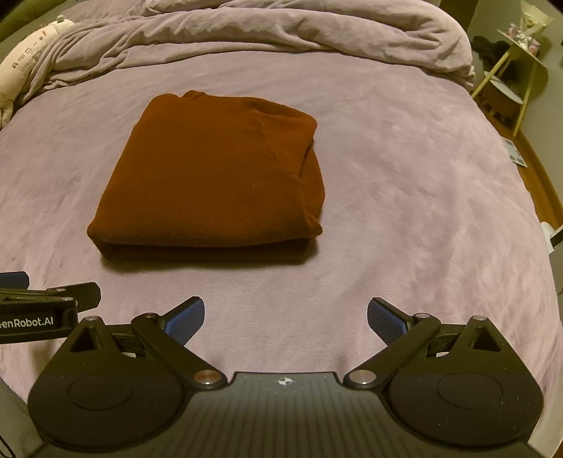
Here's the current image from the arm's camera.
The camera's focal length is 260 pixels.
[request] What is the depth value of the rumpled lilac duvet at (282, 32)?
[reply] 46.1 cm
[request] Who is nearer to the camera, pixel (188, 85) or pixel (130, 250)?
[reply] pixel (130, 250)
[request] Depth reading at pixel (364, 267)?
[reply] 24.4 cm
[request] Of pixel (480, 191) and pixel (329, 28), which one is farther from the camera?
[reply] pixel (329, 28)
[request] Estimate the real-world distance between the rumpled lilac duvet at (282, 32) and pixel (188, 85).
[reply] 25.6 cm
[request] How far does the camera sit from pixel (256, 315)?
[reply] 21.9 cm
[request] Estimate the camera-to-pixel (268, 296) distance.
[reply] 22.8 cm
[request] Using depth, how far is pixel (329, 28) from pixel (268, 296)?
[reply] 59.1 cm
